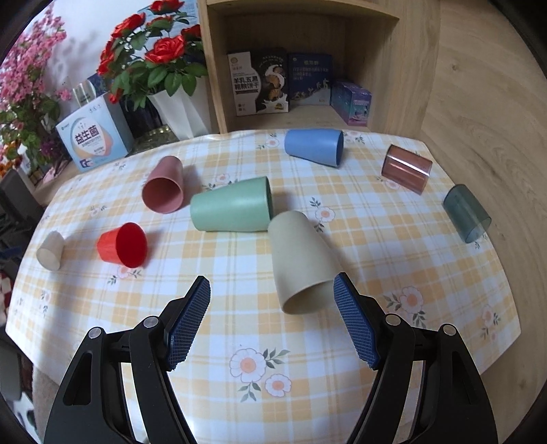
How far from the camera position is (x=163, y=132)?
629mm

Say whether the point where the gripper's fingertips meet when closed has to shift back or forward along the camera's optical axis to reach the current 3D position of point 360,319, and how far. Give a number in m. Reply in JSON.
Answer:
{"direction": "back", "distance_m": 0.051}

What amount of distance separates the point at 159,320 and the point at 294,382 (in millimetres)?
174

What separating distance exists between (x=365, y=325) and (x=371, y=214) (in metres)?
0.27

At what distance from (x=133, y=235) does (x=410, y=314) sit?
0.39 m

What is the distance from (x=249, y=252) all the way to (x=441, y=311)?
28.4cm

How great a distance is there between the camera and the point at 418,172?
30.5 cm

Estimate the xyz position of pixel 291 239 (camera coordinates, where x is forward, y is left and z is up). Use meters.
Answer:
(0.218, -0.022, -0.013)

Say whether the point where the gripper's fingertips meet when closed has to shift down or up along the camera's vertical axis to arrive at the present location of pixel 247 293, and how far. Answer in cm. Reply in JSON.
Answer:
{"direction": "down", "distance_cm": 4.3}

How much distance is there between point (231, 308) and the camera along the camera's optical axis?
0.757 feet

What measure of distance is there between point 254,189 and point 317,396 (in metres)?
0.25

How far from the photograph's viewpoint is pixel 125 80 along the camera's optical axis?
25.7cm

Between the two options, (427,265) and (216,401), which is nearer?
(216,401)

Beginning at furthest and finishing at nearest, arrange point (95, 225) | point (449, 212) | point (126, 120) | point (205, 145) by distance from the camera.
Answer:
point (126, 120) > point (205, 145) > point (95, 225) > point (449, 212)

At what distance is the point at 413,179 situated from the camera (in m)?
0.32

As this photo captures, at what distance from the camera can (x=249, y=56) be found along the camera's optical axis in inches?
18.48

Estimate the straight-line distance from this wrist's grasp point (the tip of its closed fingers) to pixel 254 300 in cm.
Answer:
12.0

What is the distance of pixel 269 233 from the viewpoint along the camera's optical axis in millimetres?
253

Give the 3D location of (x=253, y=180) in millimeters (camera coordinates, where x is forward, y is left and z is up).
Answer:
(261, 21, 59)

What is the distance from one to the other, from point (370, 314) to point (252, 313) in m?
0.17

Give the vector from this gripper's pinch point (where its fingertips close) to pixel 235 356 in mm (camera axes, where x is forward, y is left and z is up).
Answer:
(66, 39, -103)

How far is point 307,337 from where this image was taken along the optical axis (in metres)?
0.20

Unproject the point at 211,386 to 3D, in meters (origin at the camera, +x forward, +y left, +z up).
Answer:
(0.172, 0.063, -0.171)

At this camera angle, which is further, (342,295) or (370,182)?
(370,182)

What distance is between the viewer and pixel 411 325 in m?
0.20

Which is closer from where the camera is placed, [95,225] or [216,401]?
[216,401]

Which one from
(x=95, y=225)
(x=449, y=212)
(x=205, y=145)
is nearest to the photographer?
(x=449, y=212)
